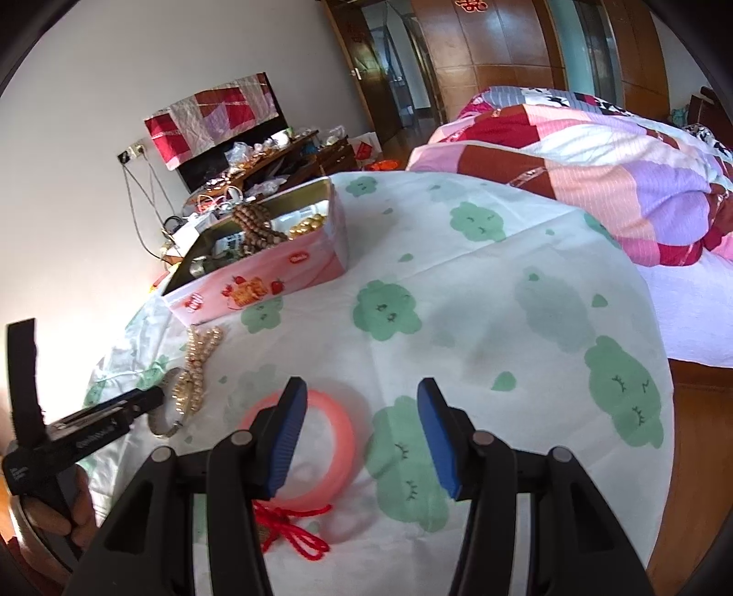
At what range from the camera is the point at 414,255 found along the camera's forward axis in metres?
0.22

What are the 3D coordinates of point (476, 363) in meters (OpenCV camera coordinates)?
(0.064, 0.027, 0.140)

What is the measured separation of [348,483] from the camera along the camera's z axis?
119mm

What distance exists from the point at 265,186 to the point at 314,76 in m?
1.55

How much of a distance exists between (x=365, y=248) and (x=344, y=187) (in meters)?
0.16

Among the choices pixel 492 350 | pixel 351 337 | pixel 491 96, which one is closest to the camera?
pixel 492 350

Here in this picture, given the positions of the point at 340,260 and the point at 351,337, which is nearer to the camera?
the point at 351,337

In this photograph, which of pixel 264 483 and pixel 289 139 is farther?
pixel 289 139

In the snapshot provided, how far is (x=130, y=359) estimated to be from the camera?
0.26 m

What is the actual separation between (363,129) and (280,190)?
1807 millimetres

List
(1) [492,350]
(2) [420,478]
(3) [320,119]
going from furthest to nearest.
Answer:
(3) [320,119]
(1) [492,350]
(2) [420,478]

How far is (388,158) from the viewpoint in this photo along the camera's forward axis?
2352mm

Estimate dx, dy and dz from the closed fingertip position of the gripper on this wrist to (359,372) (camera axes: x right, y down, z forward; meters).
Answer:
(0.000, -0.001, 0.035)

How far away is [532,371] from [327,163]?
1875mm

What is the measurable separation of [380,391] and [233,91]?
74.25 inches

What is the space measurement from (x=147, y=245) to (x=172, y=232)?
159mm

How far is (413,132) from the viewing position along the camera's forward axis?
3.00m

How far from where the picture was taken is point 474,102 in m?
0.89

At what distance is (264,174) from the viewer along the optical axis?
1.44 metres

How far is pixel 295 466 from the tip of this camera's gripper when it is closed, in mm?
59

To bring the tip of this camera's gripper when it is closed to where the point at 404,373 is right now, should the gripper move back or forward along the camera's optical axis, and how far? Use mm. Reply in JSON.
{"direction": "forward", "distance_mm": 24}

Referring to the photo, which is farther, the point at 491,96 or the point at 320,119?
the point at 320,119

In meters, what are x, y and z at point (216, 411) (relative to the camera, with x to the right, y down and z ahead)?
(-0.103, 0.071, 0.177)

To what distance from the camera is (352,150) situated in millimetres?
1844

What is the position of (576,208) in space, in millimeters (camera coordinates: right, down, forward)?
(195, -93, 181)

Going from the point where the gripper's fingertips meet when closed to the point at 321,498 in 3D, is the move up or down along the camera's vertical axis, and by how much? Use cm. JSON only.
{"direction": "down", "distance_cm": 5.4}

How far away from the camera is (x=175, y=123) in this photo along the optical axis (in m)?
0.96
